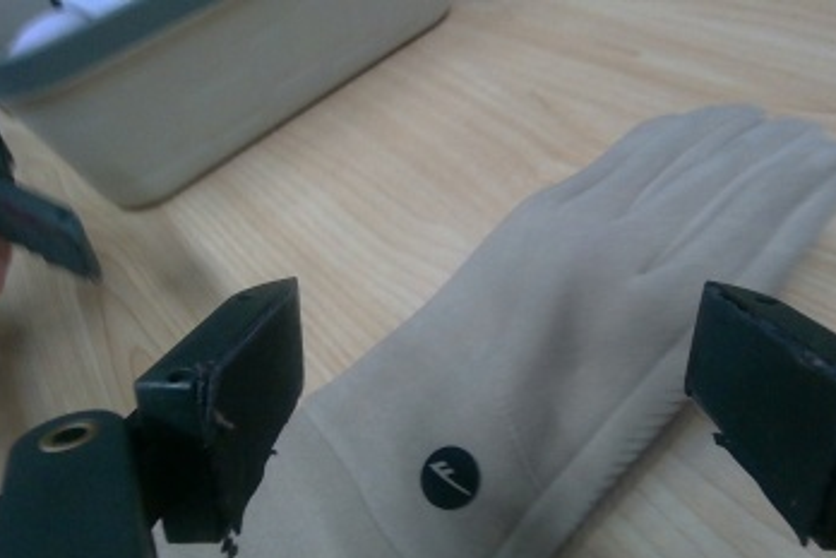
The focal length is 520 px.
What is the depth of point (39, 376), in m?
0.219
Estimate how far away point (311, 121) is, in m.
0.298
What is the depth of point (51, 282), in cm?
25.5
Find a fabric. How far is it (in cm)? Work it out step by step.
Pixel: (527, 376)
Edges: (452, 280), (642, 446)
Size in the image = sqrt((642 - 452)^2 + (446 - 280)^2) = 252 px
Actual size: about 7.9 cm
Distance from the camera = focal length * actual size / size in the image = 520 * 7.9 / 252 = 16.3 cm
